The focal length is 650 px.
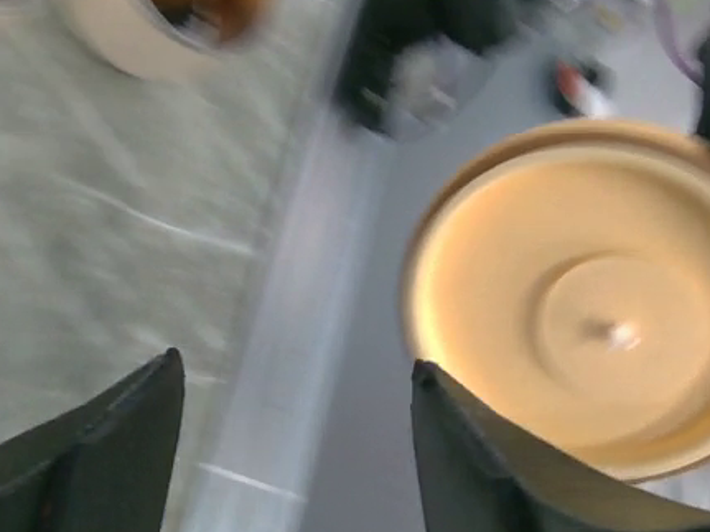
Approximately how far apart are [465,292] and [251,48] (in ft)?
1.052

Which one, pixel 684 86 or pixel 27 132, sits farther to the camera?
pixel 684 86

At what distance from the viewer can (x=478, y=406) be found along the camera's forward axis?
0.113m

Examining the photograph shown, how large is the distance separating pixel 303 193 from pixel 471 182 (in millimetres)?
304

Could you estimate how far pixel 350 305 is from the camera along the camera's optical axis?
515 millimetres

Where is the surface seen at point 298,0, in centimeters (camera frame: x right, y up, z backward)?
(-4.4, 20.6, -50.7)

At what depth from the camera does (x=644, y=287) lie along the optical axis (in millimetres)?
190

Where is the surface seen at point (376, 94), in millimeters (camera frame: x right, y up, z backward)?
(18, 145, -554)

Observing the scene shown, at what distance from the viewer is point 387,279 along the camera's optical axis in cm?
55.9

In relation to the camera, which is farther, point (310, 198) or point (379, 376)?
point (379, 376)

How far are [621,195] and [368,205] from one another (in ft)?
1.209

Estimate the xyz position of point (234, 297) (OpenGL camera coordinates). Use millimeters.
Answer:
(-80, -21, -427)

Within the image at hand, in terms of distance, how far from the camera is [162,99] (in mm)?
398

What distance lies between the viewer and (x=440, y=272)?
0.206 meters

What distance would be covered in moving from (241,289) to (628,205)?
29.1 cm

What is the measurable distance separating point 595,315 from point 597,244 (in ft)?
0.069

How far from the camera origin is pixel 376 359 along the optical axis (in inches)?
21.08

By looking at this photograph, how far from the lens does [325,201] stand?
0.506 metres

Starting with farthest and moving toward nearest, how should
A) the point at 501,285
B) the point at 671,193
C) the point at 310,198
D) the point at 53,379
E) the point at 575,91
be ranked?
the point at 575,91 > the point at 310,198 > the point at 53,379 > the point at 501,285 > the point at 671,193

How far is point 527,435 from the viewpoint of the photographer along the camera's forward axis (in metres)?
0.098

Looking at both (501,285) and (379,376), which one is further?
(379,376)

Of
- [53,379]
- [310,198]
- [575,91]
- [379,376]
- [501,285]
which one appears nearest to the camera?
[501,285]

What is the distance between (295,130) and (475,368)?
1.056 feet
